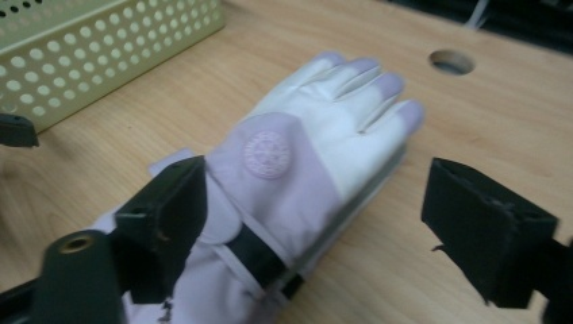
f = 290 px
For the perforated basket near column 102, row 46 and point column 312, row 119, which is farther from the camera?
The perforated basket near column 102, row 46
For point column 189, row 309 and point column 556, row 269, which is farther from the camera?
Point column 189, row 309
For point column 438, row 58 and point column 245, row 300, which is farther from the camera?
Point column 438, row 58
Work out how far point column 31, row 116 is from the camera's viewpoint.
10.9 in
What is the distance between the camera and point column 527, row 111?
11.4 in
